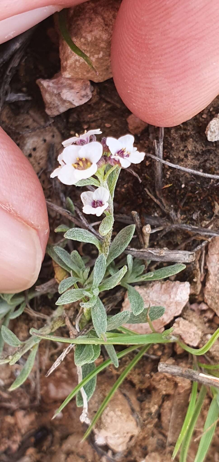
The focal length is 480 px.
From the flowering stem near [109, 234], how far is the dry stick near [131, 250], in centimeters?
1.2 centimeters.

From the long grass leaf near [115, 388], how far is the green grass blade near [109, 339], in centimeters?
1.4 centimeters.

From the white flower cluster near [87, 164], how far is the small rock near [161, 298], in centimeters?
3.6 centimeters.

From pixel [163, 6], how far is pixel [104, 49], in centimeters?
2.1 centimeters.

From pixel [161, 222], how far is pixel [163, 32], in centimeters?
3.6 centimeters.

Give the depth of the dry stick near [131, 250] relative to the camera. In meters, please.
0.093 meters.

